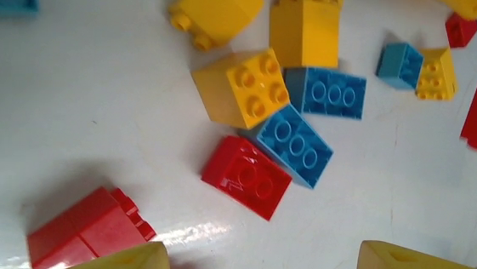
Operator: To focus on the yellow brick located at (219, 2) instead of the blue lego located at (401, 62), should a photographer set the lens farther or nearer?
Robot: Nearer
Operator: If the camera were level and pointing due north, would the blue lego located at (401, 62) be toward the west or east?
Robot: East
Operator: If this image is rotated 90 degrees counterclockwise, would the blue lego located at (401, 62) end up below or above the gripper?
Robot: Above
